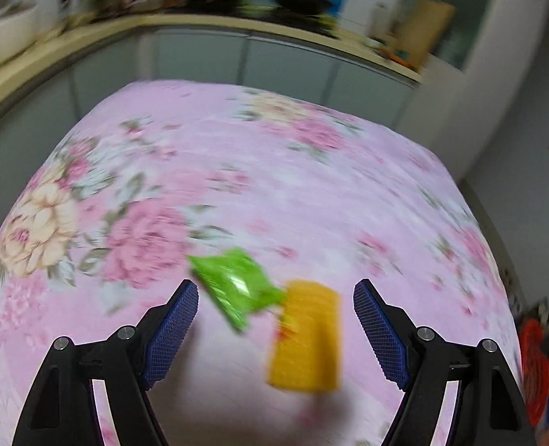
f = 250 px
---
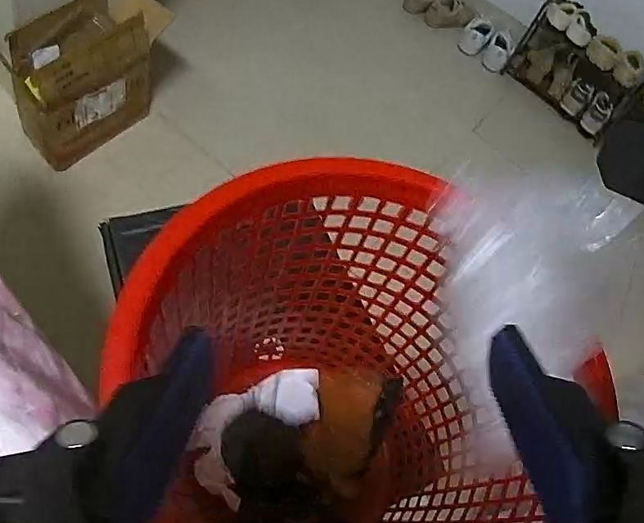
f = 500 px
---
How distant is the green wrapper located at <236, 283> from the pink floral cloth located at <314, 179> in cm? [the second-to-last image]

16.7 cm

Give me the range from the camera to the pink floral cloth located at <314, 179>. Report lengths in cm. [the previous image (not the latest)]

27.9 cm

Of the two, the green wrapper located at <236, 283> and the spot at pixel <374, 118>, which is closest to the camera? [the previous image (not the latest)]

The green wrapper located at <236, 283>

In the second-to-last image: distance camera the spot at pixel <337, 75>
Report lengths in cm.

86.2 cm

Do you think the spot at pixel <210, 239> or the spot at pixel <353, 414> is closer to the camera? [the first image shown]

The spot at pixel <353, 414>

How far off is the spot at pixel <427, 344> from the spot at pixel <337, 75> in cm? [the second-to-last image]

104.5 cm

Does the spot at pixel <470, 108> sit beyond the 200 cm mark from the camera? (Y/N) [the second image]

N

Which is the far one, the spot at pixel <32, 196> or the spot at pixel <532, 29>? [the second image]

The spot at pixel <532, 29>

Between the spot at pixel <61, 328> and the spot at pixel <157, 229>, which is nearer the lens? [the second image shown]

The spot at pixel <157, 229>

